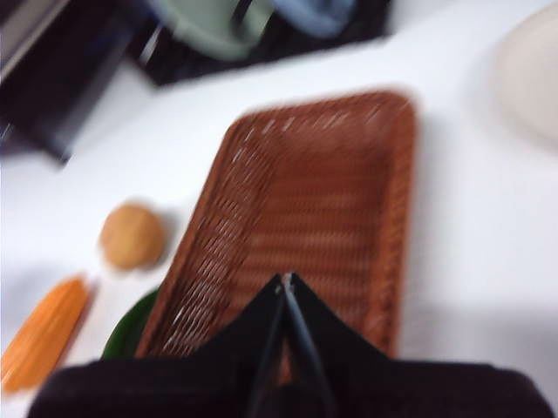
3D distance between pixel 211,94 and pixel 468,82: 36.4 cm
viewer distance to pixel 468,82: 39.8 cm
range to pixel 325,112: 37.4 cm
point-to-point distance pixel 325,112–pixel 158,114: 36.6 cm
